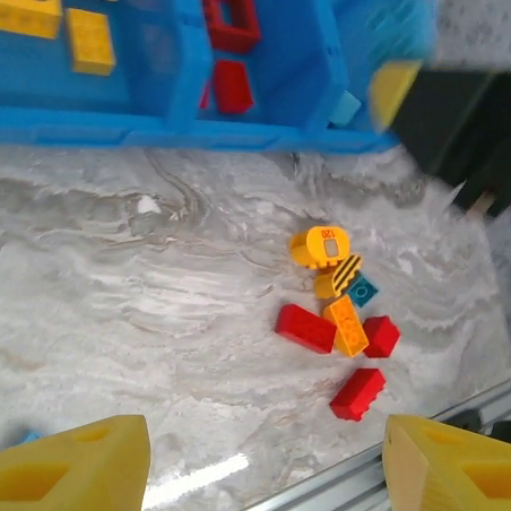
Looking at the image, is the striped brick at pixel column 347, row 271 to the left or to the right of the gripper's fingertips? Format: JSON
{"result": "right"}

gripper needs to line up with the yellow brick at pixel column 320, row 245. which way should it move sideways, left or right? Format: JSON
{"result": "right"}

